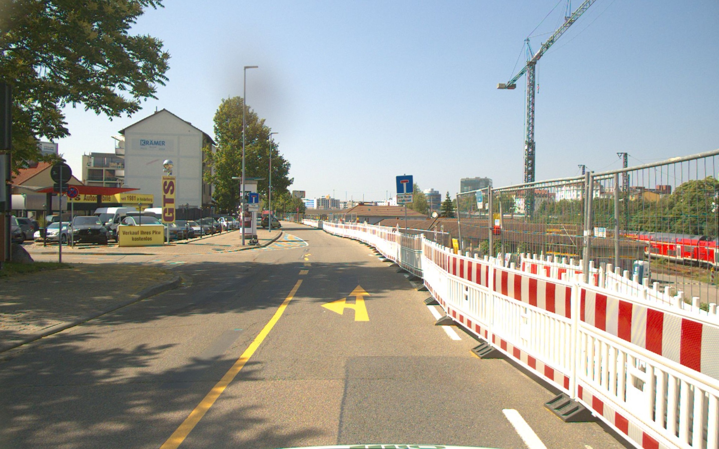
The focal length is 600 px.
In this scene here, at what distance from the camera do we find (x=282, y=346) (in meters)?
7.67

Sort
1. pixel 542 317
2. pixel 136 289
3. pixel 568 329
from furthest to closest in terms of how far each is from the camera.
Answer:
pixel 136 289
pixel 542 317
pixel 568 329

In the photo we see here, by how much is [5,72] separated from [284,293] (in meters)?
9.92

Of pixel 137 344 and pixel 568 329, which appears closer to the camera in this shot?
pixel 568 329

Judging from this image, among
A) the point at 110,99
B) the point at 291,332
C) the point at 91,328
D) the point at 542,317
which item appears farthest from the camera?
the point at 110,99

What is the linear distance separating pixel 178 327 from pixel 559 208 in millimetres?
5814

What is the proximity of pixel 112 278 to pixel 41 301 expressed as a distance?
423cm

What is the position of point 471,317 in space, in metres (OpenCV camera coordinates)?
(1.44, 1.25, 8.18)

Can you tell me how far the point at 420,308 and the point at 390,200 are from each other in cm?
1053

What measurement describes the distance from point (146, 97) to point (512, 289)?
17.4 m

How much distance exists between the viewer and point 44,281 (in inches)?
550

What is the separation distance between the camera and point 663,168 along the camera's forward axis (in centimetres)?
467

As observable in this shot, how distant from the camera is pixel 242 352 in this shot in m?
7.37

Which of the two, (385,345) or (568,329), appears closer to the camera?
(568,329)

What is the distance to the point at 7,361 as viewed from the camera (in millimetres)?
7158

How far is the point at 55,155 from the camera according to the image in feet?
68.7

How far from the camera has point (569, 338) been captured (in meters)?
5.23

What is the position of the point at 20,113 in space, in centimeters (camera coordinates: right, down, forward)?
(-916, -272, 1606)

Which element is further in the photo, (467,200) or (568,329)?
(467,200)

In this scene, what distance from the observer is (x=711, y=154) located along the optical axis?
3963 mm

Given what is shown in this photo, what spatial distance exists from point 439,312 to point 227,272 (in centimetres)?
994

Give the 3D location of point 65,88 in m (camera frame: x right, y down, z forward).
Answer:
(-9.61, -4.06, 19.35)

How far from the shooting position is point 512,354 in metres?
6.56
